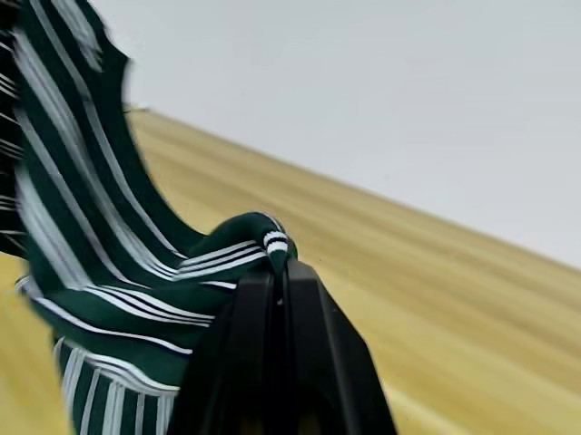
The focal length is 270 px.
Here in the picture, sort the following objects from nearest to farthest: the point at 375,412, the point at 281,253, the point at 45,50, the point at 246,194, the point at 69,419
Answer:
the point at 375,412
the point at 281,253
the point at 45,50
the point at 69,419
the point at 246,194

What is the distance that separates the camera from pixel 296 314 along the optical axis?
6.5 cm

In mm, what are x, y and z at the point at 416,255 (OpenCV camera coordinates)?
(204, 35, 444)

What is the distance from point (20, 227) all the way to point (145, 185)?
0.232 feet

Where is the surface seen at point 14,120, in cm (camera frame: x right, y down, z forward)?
(-13.8, -5.7, 13.6)

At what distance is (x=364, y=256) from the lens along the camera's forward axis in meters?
0.425

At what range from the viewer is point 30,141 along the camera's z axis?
141mm

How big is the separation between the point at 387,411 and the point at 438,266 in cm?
43.5

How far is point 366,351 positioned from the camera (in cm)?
6.2

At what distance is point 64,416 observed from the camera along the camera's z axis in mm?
185

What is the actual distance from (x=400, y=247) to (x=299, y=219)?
0.174m

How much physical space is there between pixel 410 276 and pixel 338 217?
157mm

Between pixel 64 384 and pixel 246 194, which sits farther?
pixel 246 194

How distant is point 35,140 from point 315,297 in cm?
16.9

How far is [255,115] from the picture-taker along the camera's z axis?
0.601 meters

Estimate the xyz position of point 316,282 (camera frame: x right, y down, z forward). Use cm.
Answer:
(0.7, 1.3, 7.5)

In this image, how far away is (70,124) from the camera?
0.488 ft

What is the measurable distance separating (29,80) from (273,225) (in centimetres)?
14.5

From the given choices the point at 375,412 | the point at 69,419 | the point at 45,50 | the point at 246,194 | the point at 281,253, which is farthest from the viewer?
the point at 246,194

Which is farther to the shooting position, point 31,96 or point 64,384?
point 64,384

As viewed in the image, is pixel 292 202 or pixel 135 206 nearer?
pixel 135 206

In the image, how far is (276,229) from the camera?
10.8 centimetres

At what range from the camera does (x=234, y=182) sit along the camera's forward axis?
21.09 inches
